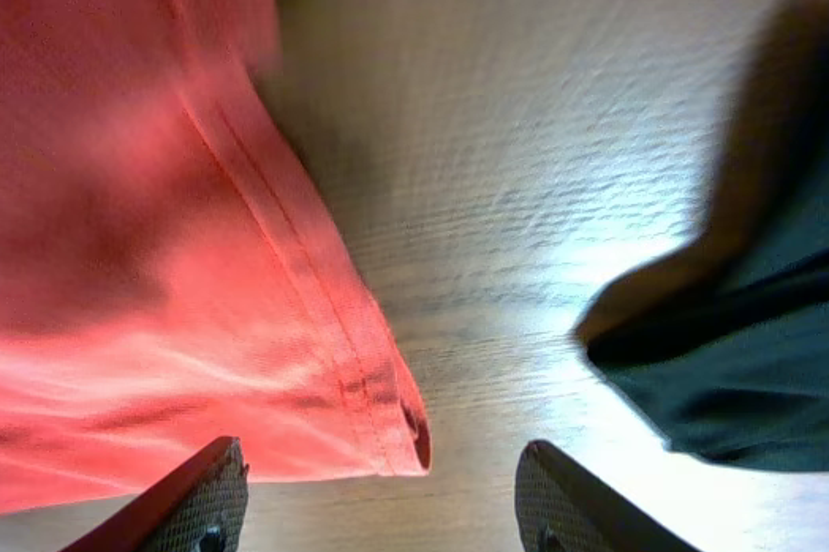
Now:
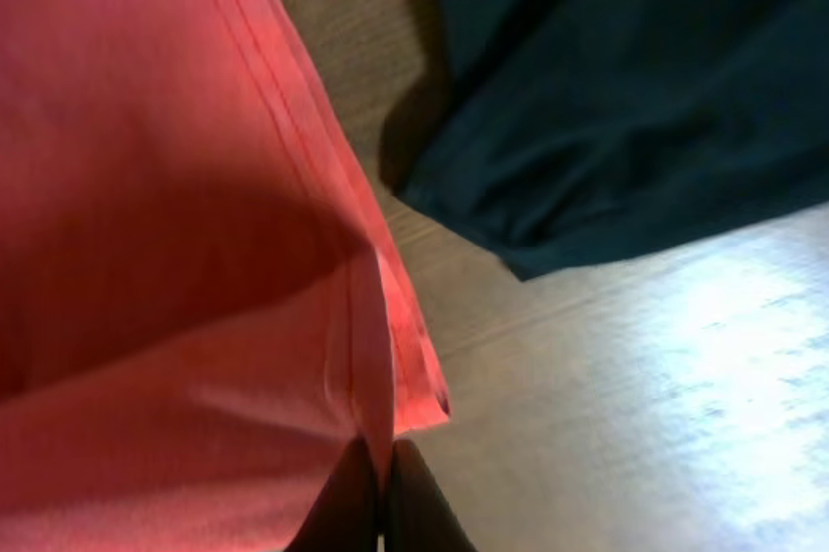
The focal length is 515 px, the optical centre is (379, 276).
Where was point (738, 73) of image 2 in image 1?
out of view
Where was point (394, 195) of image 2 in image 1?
[589, 358]
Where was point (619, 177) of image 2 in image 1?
out of view
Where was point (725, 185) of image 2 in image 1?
out of view
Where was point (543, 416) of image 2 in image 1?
hidden
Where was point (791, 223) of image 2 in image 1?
out of view
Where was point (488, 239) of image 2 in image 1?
[675, 439]
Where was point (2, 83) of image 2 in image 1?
[77, 105]
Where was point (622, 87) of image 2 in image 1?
out of view
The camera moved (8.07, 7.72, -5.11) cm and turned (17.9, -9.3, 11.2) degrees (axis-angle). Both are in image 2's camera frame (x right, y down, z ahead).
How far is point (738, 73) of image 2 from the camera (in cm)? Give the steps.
Same point in image 1: out of view, so can't triangulate
Depth by eye ≈ 14.0 cm
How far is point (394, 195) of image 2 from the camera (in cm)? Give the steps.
Same point in image 1: (589, 358)
Lens distortion: small
Corrected for the turn = (589, 358) rotated by (-17.9, 9.3, -11.2) degrees = (754, 491)
Disparity in x = 754 − 394 = 360 px
Pixels from centre = 754 − 379 = 375 px
Depth = (focal length × move right − pixels from centre × move ahead) / disparity = (515 × 8.07 − 375 × (-5.11)) / 360 = (4156.05 − (-1916.25)) / 360 = 6072.3 / 360 = 16.9 cm
